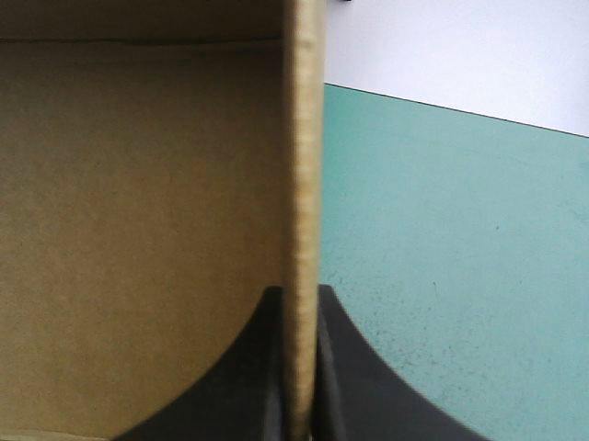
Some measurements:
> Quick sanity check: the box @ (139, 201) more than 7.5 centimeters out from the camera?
yes
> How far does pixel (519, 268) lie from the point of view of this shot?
42.2 centimeters
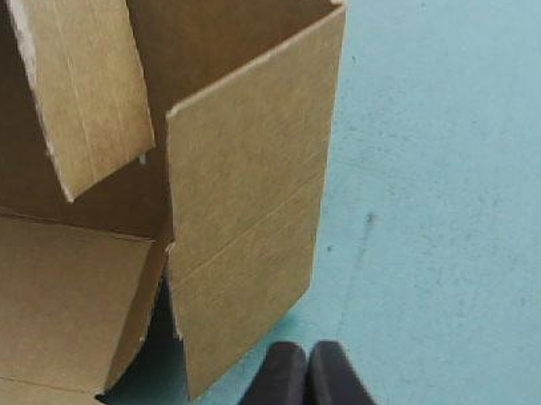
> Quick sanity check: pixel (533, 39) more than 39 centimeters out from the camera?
yes
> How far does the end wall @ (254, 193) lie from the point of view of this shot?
27.3 centimeters
